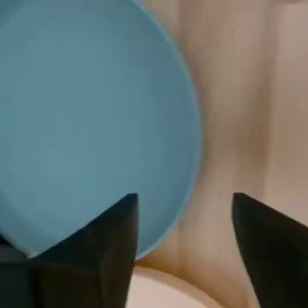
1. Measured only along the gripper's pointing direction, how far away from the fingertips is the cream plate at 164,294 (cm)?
Approximately 3.6cm.
